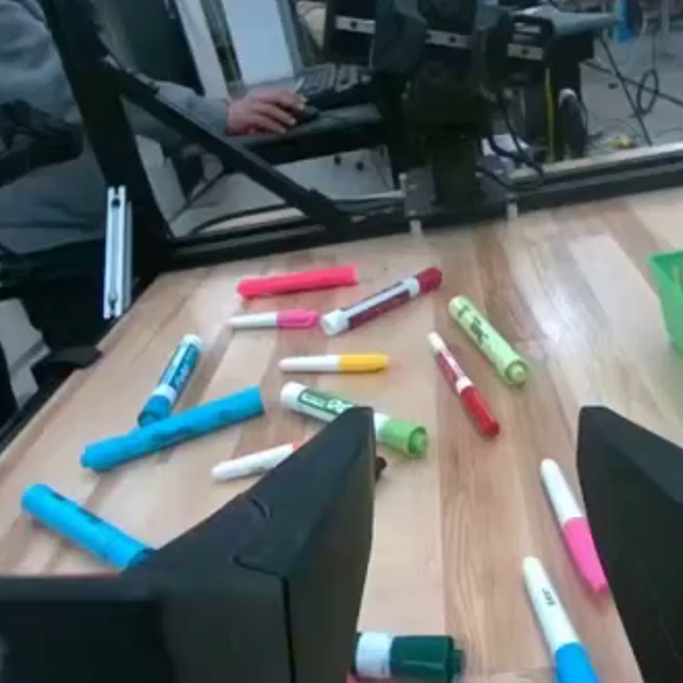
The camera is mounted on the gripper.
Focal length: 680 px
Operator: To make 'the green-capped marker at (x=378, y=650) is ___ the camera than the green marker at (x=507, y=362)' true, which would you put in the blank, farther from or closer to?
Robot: closer to
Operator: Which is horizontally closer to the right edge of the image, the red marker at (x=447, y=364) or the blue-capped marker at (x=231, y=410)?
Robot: the red marker
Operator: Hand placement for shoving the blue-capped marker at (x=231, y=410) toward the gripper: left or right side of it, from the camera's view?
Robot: left
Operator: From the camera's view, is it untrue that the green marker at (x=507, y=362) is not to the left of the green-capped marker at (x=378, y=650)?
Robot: no
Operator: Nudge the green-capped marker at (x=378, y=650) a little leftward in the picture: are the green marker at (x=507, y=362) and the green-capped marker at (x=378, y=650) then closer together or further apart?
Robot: further apart
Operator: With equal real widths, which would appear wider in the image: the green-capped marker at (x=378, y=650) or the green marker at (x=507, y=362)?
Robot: the green-capped marker
